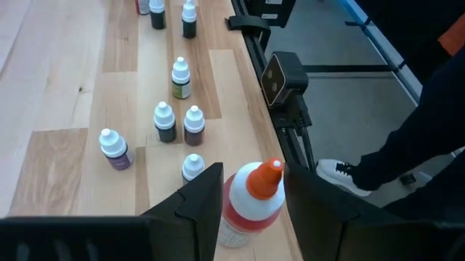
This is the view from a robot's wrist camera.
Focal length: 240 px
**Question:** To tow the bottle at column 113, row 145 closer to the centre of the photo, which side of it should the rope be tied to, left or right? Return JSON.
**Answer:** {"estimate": "right"}

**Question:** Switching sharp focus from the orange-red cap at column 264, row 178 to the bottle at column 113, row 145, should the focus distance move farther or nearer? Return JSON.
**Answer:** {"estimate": "farther"}

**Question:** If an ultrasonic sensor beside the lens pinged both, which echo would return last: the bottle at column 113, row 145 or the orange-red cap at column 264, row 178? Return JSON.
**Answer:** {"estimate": "the bottle"}

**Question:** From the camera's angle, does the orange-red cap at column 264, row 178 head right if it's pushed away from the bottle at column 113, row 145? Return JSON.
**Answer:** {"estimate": "yes"}

